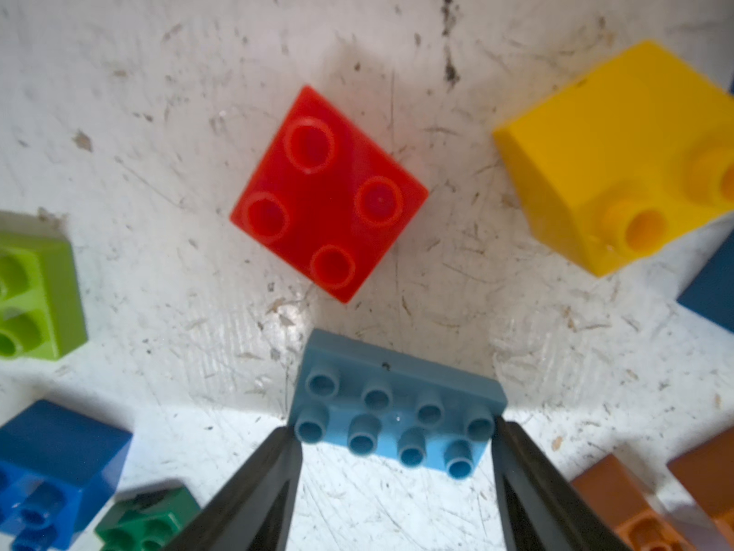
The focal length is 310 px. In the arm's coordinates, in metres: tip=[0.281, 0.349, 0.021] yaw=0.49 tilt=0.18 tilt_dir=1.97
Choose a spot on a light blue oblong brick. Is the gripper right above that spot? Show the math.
Light blue oblong brick: at (397, 409)
Going straight down, the gripper lands at: (393, 445)
Offset right in the image ≈ 0.001 m
Offset up in the image ≈ 0.013 m
Image right, in the arm's axes = (cos(yaw), sin(yaw)) = (cos(0.49), sin(0.49)) = (0.882, 0.471)
Image up, in the arm's axes = (-sin(yaw), cos(yaw)) = (-0.471, 0.882)
Move = offset right · image right + offset up · image up = 0.001 · (0.882, 0.471) + 0.013 · (-0.471, 0.882) = (-0.005, 0.012) m
Target = tip + move = (0.281, 0.349) + (-0.005, 0.012) = (0.276, 0.361) m
Length of the move = √((-0.005)² + 0.012²) = 0.013 m
Lined up (within 0.02 m)? 0.013 < 0.02, so yes
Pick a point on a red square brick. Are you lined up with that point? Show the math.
Red square brick: at (329, 193)
Going straight down, the gripper lands at: (393, 445)
Offset right in the image ≈ -0.014 m
Offset up in the image ≈ 0.072 m
Image right, in the arm's axes = (cos(yaw), sin(yaw)) = (cos(0.49), sin(0.49)) = (0.882, 0.471)
Image up, in the arm's axes = (-sin(yaw), cos(yaw)) = (-0.471, 0.882)
Move = offset right · image right + offset up · image up = -0.014 · (0.882, 0.471) + 0.072 · (-0.471, 0.882) = (-0.046, 0.057) m
Target = tip + move = (0.281, 0.349) + (-0.046, 0.057) = (0.235, 0.406) m
Length of the move = √((-0.046)² + 0.057²) = 0.073 m
Lined up (within 0.02 m)? 0.073 ≥ 0.02, so no
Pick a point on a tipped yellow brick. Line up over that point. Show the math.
Tipped yellow brick: at (626, 157)
Going straight down, the gripper lands at: (393, 445)
Offset right in the image ≈ 0.044 m
Offset up in the image ≈ 0.078 m
Image right, in the arm's axes = (cos(yaw), sin(yaw)) = (cos(0.49), sin(0.49)) = (0.882, 0.471)
Image up, in the arm's axes = (-sin(yaw), cos(yaw)) = (-0.471, 0.882)
Move = offset right · image right + offset up · image up = 0.044 · (0.882, 0.471) + 0.078 · (-0.471, 0.882) = (0.002, 0.090) m
Target = tip + move = (0.281, 0.349) + (0.002, 0.090) = (0.283, 0.439) m
Length of the move = √(0.002² + 0.090²) = 0.090 m
Lined up before moving (within 0.02 m)? 0.090 ≥ 0.02, so no
